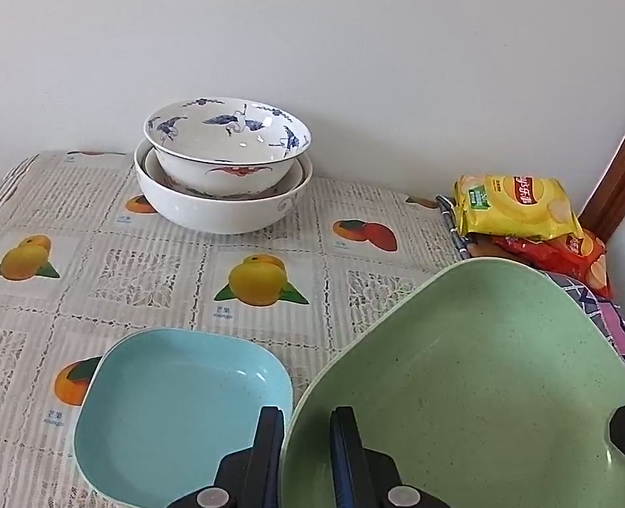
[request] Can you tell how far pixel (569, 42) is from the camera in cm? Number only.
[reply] 46.8
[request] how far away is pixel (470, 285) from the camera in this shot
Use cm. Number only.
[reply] 14.6
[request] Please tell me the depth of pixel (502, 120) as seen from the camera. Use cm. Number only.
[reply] 56.0
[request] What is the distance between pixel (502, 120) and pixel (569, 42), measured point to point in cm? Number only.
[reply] 18.3
